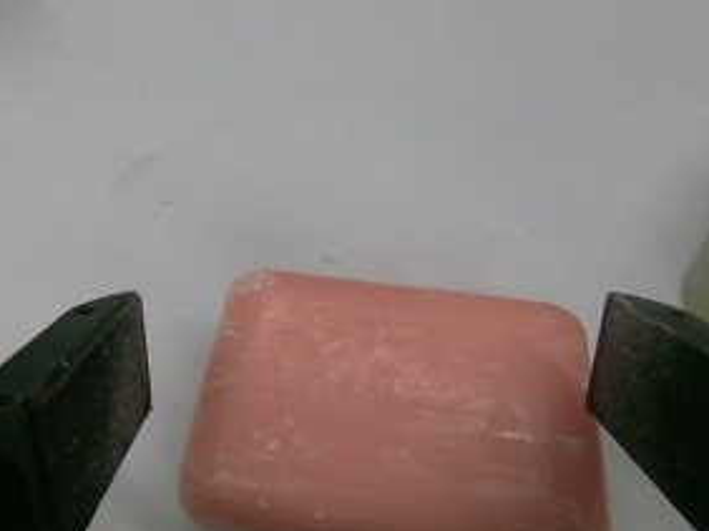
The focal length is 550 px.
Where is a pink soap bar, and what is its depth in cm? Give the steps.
Location: (395, 431)
Edges: (202, 390), (600, 451)
Size in the image = sqrt((600 - 202)^2 + (451 - 390)^2) = 403 px
Physical size: about 7.5 cm
Depth = focal length * physical size / size in the image = 550 * 7.5 / 403 = 10.2 cm
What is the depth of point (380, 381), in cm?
10.5
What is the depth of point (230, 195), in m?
0.17
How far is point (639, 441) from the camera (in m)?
0.08
